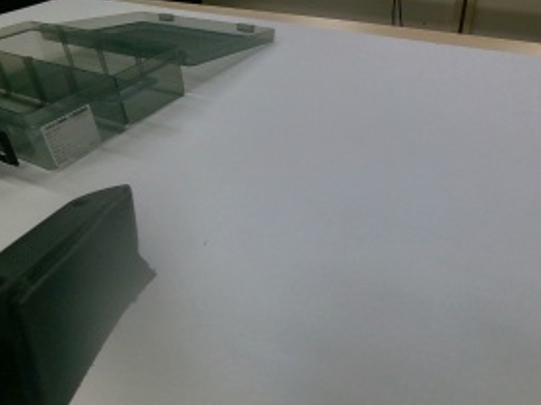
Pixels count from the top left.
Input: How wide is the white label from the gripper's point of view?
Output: about 3.1 centimetres
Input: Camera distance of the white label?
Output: about 26.1 centimetres
